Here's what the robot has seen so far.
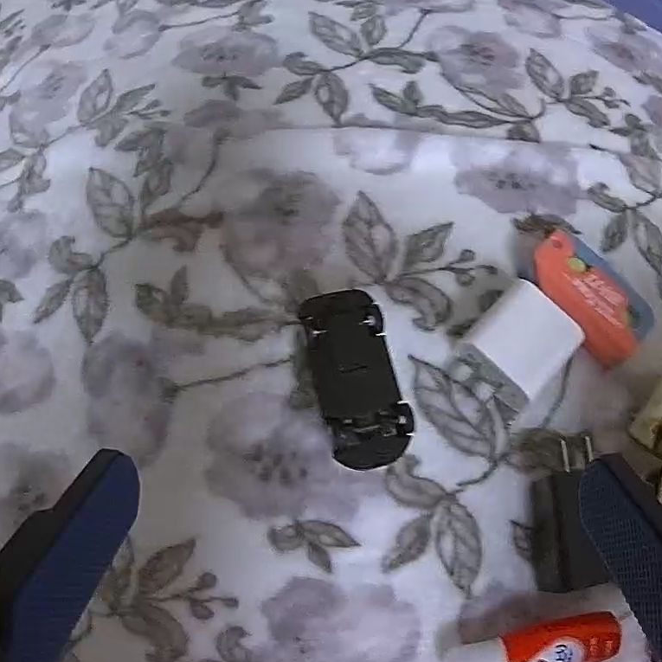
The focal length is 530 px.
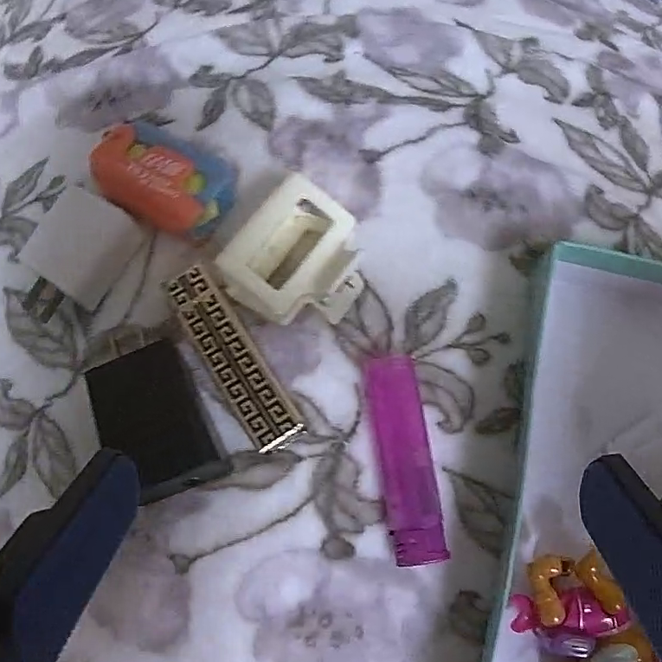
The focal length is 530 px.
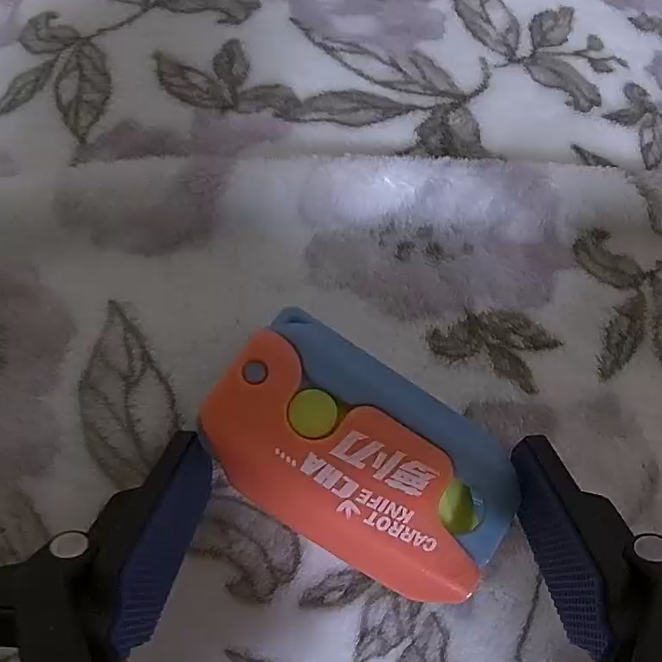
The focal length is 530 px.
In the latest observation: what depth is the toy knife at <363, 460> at Approximately 10 centimetres
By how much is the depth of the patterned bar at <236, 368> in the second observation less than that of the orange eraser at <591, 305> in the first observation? 4 centimetres
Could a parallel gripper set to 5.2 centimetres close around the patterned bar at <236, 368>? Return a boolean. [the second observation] True
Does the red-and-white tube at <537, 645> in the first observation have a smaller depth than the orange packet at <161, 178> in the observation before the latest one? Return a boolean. True
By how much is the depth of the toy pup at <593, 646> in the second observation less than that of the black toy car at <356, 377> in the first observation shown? 7 centimetres
